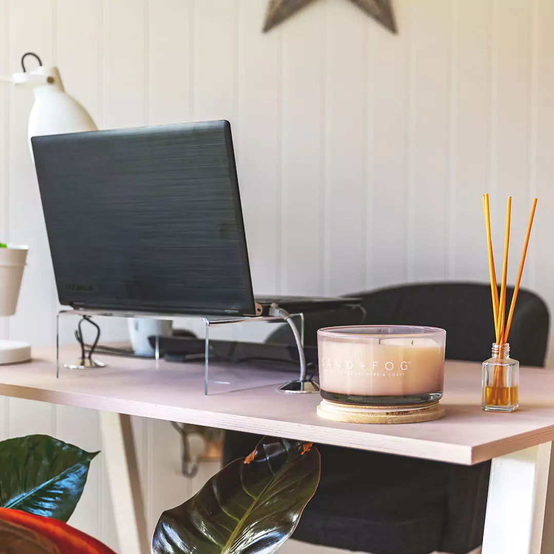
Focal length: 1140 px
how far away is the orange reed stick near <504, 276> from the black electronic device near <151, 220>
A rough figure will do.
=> roughly 0.5 m
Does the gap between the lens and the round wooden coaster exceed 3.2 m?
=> no
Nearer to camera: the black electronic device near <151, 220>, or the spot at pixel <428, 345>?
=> the spot at pixel <428, 345>
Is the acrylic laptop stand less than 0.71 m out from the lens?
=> no
